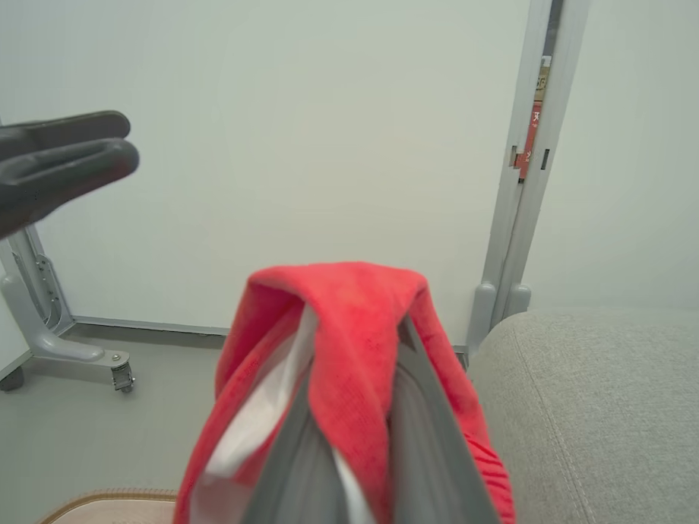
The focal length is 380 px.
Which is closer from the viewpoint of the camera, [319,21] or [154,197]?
[319,21]

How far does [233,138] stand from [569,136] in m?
0.580

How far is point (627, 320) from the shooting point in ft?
1.365

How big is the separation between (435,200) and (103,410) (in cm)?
77.2

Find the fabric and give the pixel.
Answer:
(357, 332)

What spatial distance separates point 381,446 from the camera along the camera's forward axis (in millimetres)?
66

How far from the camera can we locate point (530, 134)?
622 millimetres

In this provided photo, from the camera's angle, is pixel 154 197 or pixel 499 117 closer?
pixel 499 117

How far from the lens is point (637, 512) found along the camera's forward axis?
0.237 m

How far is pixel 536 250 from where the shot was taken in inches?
27.46

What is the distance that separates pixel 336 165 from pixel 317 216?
0.340 feet

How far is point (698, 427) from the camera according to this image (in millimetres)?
276

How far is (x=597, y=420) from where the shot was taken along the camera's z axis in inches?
11.94

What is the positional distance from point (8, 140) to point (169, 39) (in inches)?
24.86

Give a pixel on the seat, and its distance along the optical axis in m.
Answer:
(669,417), 0.289 m

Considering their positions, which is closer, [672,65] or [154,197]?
[672,65]

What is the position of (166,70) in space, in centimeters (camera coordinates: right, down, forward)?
(-31.5, -33.0, 63.8)

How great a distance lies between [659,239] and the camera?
657 millimetres

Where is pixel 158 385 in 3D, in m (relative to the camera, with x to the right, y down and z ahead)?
(-0.409, 0.266, 0.799)
